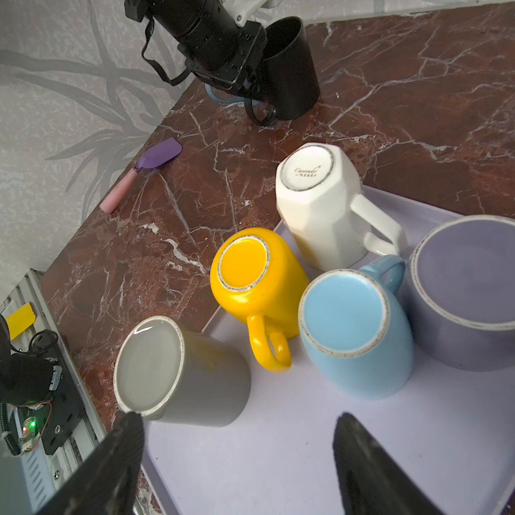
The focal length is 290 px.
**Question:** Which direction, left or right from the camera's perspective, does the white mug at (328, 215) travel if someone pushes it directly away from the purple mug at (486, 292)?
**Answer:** left

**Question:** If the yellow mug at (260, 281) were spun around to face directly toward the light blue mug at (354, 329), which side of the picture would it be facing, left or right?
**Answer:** right

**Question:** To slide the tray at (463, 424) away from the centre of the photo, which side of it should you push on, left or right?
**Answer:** left

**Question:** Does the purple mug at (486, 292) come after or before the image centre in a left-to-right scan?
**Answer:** after

